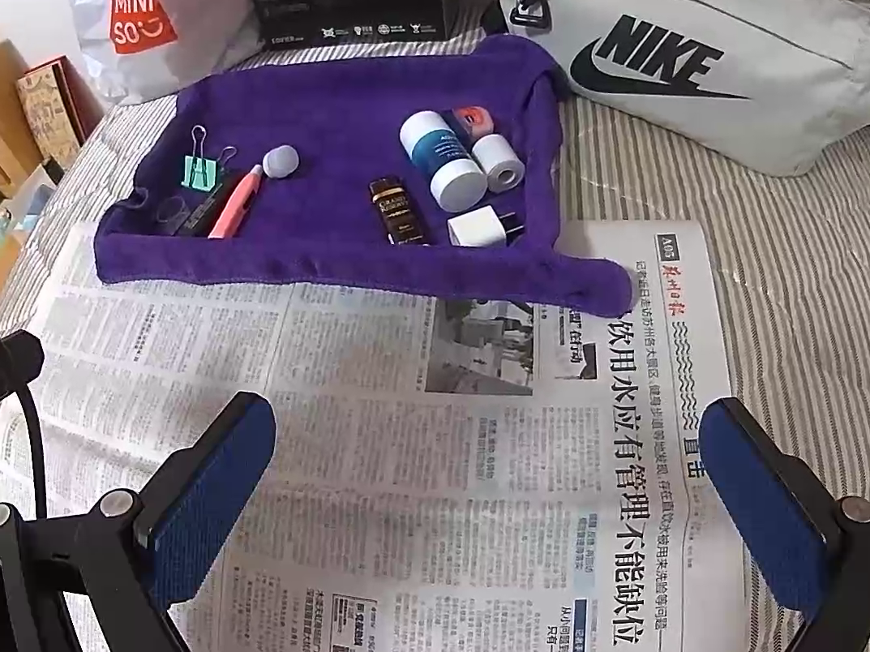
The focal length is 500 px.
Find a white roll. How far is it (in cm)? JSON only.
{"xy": [495, 160], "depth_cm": 33.0}
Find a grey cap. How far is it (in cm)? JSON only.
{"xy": [280, 160], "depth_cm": 35.6}
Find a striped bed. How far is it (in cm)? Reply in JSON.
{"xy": [842, 271], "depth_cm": 30.4}
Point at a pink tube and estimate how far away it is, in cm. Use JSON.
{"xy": [238, 207], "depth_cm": 34.1}
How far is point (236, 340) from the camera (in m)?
0.294
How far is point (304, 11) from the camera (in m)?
0.458
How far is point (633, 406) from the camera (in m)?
0.258
